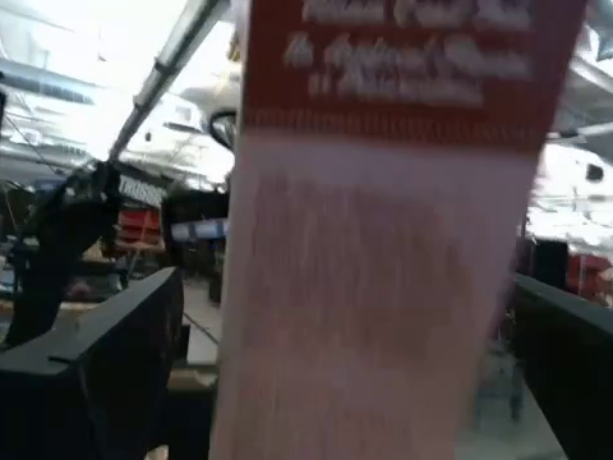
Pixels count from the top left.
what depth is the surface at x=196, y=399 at 22.0 inches
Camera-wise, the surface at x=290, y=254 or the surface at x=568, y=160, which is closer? the surface at x=290, y=254
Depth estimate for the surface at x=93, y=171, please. 22.3 inches
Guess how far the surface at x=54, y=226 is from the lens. 24.0 inches
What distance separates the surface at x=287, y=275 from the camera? 3.0 inches
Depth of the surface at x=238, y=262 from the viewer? 3.1 inches
